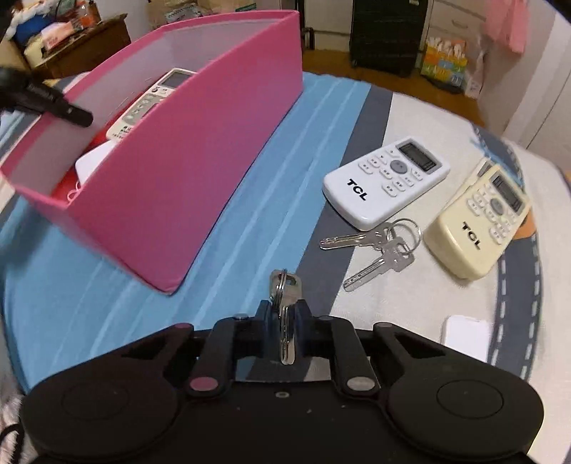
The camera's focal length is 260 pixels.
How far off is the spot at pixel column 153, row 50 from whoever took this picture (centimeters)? about 25.6 cm
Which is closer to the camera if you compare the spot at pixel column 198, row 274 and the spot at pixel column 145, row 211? the spot at pixel column 145, row 211
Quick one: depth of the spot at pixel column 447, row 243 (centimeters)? about 16.1 cm
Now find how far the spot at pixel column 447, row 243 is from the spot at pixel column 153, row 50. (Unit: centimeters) about 40.9 cm
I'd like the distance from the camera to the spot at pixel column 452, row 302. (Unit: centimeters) about 16.2 cm
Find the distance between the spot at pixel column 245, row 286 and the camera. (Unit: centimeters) about 18.5 cm
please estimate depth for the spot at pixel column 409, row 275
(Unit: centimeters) about 17.9 cm
